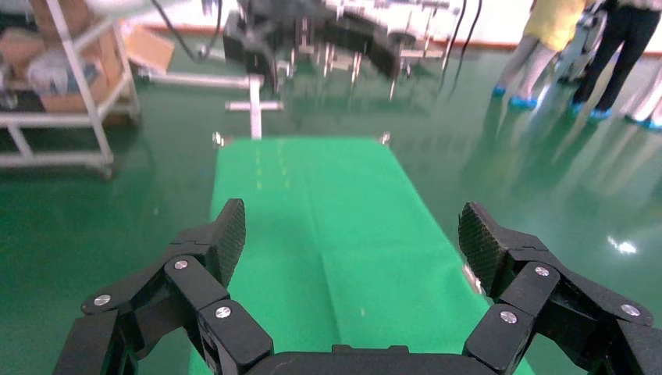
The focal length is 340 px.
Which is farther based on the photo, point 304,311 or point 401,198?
point 401,198

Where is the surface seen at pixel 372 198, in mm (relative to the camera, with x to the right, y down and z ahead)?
(115, 19, 995)

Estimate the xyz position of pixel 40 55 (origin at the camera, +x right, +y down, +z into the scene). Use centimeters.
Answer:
(-162.4, -75.1, 187.0)

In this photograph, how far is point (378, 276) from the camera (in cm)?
76.8

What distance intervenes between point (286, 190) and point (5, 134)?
8.368 feet

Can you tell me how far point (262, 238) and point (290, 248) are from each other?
0.08m

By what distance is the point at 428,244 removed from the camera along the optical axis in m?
0.85

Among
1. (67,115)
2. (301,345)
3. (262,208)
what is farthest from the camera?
(67,115)

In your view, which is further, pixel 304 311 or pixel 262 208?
pixel 262 208

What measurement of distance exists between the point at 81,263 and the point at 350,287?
1.52 metres

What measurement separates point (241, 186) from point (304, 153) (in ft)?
0.86

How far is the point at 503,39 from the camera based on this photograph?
520.4 cm

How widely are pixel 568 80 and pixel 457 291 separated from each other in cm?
461.0

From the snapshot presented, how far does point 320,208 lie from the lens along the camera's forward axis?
3.134 ft

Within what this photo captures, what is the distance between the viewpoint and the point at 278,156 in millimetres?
1168

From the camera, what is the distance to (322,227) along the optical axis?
894 mm

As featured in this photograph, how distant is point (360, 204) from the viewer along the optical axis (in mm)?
973

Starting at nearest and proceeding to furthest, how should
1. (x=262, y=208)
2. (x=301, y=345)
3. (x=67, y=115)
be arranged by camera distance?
1. (x=301, y=345)
2. (x=262, y=208)
3. (x=67, y=115)

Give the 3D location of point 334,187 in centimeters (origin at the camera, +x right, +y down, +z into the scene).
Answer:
(0.4, -1.0, 103.0)

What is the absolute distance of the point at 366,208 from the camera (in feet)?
3.15

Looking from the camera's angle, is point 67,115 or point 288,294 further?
point 67,115

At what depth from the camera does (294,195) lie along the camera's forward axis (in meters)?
1.00

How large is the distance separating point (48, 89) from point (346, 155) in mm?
1821
